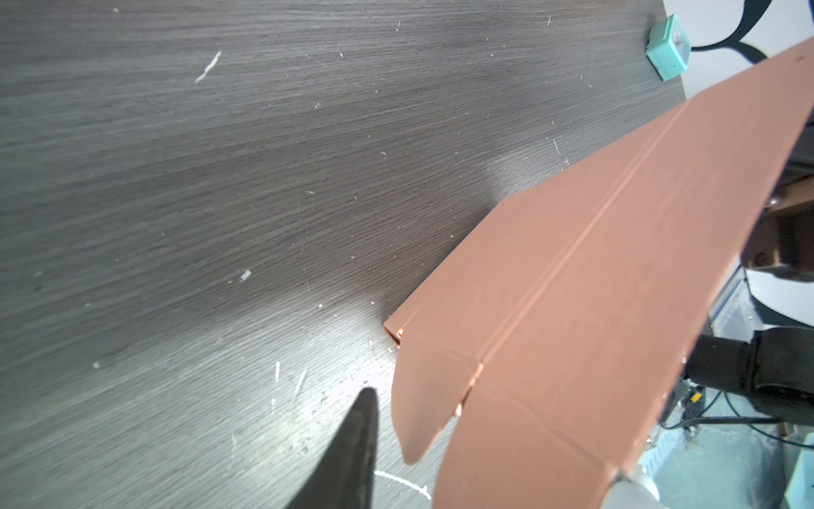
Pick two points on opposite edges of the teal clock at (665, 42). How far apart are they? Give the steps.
Physical size ≈ 8.2 cm
Edges: (655, 23), (682, 73)
Apparent size = √((682 - 655)² + (73 - 23)²) = 57 px
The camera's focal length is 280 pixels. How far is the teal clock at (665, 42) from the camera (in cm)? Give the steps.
Depth = focal length · physical size / apparent size = 280 · 8.2 / 57 = 40.3 cm
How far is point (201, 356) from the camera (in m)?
0.158
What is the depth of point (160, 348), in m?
0.150
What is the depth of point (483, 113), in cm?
26.7
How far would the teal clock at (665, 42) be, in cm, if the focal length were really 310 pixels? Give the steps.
Depth = focal length · physical size / apparent size = 310 · 8.2 / 57 = 44.6 cm
